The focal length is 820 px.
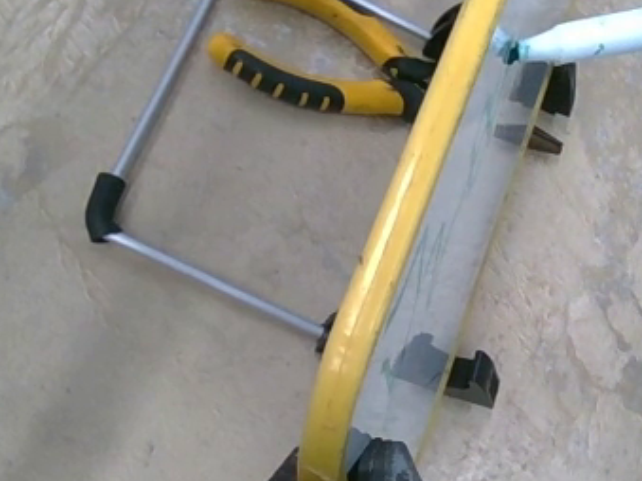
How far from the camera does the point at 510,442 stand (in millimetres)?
329

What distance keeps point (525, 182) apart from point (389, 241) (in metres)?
0.284

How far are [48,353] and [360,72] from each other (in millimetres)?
179

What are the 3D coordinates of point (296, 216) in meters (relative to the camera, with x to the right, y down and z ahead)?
(-0.009, -0.009, 0.340)

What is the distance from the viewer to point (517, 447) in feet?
1.078

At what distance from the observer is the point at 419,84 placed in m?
0.364

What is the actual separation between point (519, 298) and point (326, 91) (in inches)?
4.79

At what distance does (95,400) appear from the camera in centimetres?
29.6

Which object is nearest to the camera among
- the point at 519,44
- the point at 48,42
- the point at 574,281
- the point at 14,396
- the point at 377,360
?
the point at 377,360

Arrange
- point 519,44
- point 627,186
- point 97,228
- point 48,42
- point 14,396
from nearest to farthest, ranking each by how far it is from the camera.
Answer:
point 519,44 → point 14,396 → point 97,228 → point 48,42 → point 627,186

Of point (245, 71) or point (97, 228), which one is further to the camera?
point (245, 71)

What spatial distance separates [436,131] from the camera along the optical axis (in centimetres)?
11.1

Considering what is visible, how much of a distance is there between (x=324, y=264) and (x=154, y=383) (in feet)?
0.273

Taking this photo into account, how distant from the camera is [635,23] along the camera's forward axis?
163 mm

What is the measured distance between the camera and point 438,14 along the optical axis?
394 millimetres

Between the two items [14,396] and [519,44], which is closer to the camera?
[519,44]

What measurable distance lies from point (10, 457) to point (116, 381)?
0.142 ft

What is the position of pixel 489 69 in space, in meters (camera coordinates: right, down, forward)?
(0.028, -0.028, 0.136)

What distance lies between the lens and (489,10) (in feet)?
0.393

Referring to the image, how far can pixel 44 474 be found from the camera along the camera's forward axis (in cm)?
28.4

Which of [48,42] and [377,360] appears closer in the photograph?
[377,360]

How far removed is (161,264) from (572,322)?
0.588 ft

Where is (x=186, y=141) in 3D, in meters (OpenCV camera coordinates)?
(-0.053, -0.039, 0.340)
